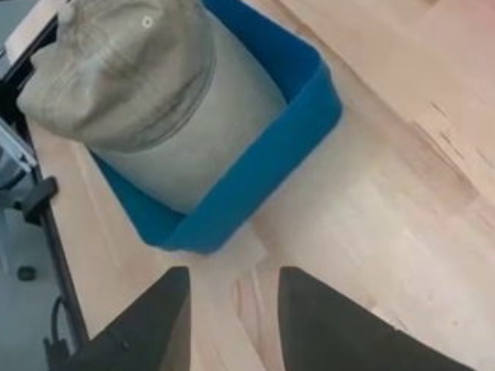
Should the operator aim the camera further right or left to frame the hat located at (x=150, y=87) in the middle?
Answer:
left
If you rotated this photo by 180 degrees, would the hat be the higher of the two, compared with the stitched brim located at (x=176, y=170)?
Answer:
no
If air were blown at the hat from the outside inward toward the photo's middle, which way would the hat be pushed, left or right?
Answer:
right
